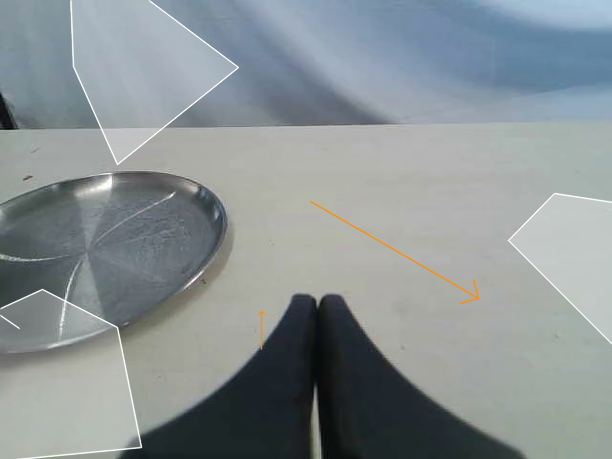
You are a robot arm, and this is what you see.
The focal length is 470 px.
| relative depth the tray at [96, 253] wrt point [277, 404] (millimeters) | 374 |
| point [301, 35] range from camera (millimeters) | 1022 |
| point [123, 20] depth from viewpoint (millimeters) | 1052 |
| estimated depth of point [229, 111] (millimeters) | 1149 |
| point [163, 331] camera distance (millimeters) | 362 |
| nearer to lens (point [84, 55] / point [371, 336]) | point [371, 336] |
